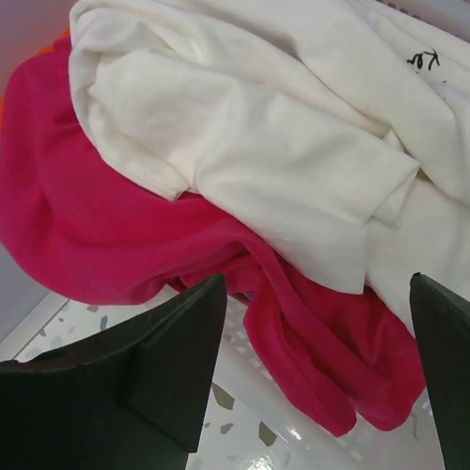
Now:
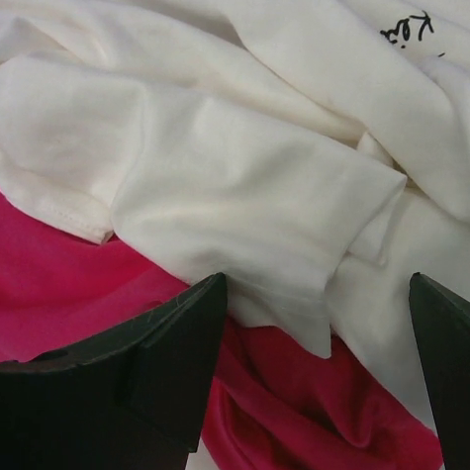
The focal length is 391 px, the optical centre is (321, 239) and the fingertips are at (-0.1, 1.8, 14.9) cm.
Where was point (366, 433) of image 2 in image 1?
[376, 352]
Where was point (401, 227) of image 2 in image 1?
[411, 200]
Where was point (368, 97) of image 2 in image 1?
[395, 106]
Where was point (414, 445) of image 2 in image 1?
[406, 371]
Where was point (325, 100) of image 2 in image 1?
[362, 105]
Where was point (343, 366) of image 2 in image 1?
[364, 300]
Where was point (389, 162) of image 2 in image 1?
[407, 153]
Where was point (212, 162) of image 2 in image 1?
[281, 143]
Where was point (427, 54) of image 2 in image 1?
[436, 80]
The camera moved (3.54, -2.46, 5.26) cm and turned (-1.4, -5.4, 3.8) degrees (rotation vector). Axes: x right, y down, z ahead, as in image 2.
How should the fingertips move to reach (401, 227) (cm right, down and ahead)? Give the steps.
Same point in image 1: (411, 200)
Lens distortion: small
Without the rotation = (411, 200) rotated by (1.4, 5.4, -3.8) degrees = (448, 182)
Disparity in x = 448 - 401 = 47 px
Pixels from centre = 448 - 321 = 127 px
Depth = (focal length × move right - pixels from centre × move ahead) / disparity = (391 × 3.54 - 127 × 5.26) / 47 = (1384.14 - 668.02) / 47 = 716.12 / 47 = 15.2 cm
Right of the camera = (x - centre x) × depth / focal length = (401 - 321) × 15.2 / 391 = 3.1 cm
Down from the camera = (y - centre y) × depth / focal length = (227 - 239) × 15.2 / 391 = -0.5 cm
Offset = (right, down, depth) - fingertips = (3.1, -0.5, 15.2) - (-0.1, 1.8, 14.9) = (3.2, -2.3, 0.3) cm
Is that point where the fingertips would close? no
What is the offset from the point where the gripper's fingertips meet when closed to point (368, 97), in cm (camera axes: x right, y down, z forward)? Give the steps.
Same point in image 1: (395, 106)
Lens distortion: small
Without the rotation = (395, 106) rotated by (1.4, 5.4, -3.8) degrees = (425, 86)
Disparity in x = 425 - 368 = 57 px
Pixels from centre = 425 - 321 = 104 px
Depth = (focal length × move right - pixels from centre × move ahead) / disparity = (391 × 3.54 - 104 × 5.26) / 57 = (1384.14 - 547.04) / 57 = 837.1 / 57 = 14.7 cm
Right of the camera = (x - centre x) × depth / focal length = (368 - 321) × 14.7 / 391 = 1.8 cm
Down from the camera = (y - centre y) × depth / focal length = (97 - 239) × 14.7 / 391 = -5.3 cm
Offset = (right, down, depth) - fingertips = (1.8, -5.3, 14.7) - (-0.1, 1.8, 14.9) = (1.9, -7.1, -0.2) cm
Is that point where the fingertips would close? no
